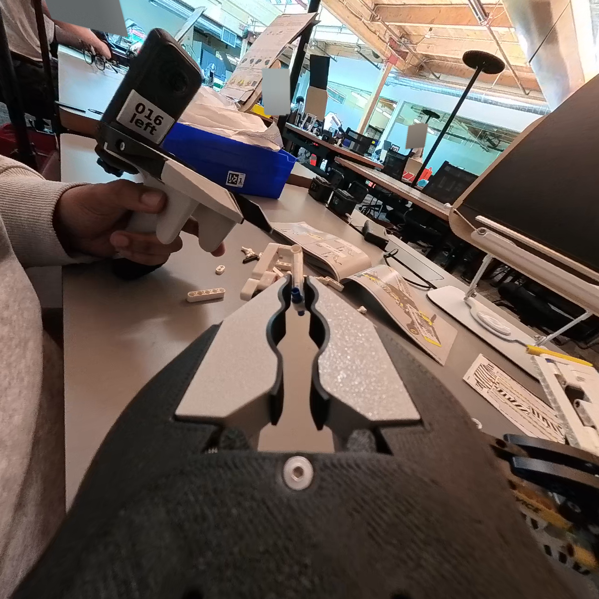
Of the white beam at (206, 293) and the open instruction booklet at (382, 285), the one nearer the lens is the white beam.
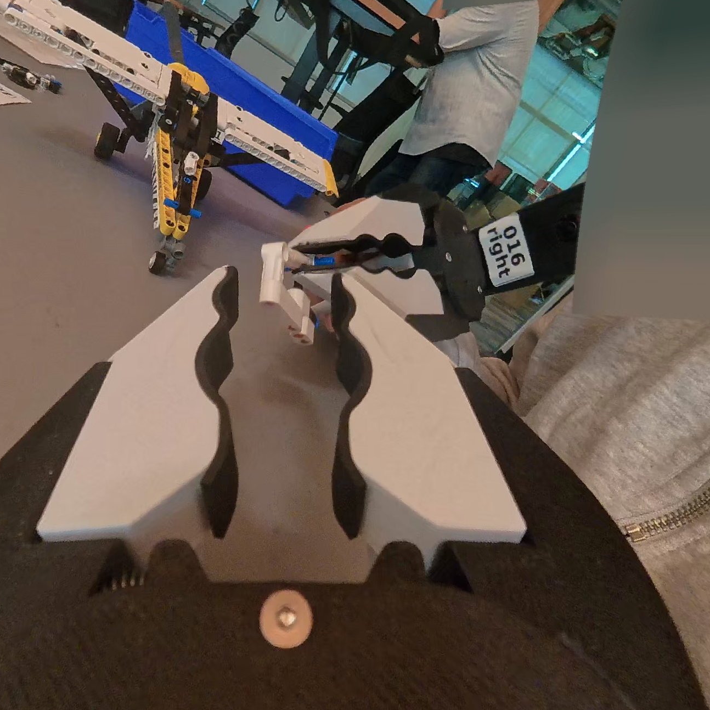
Of point (530, 477) and point (458, 362), the one nearer the lens is point (530, 477).
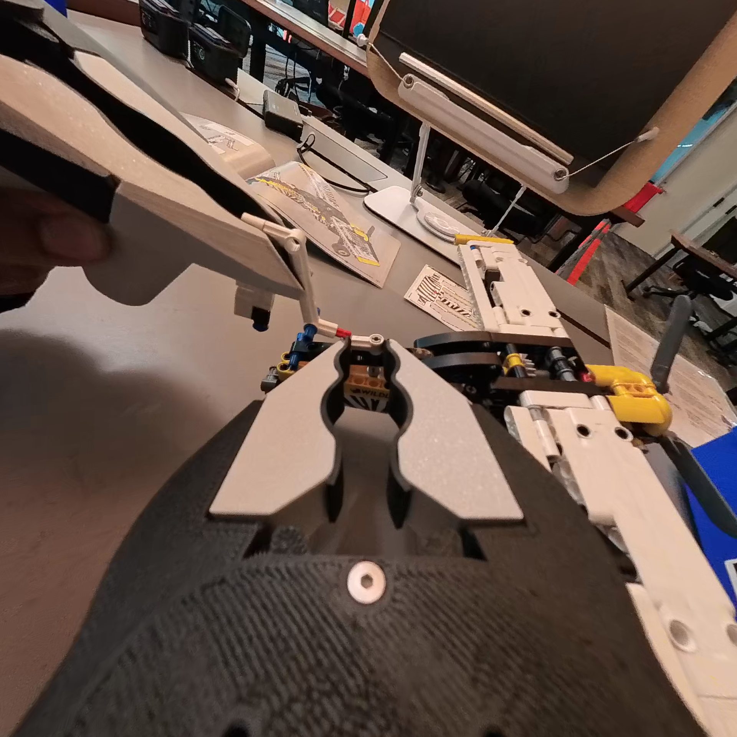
Of point (215, 392) and the small white connector at (370, 341), the one nearer the lens is the small white connector at (370, 341).
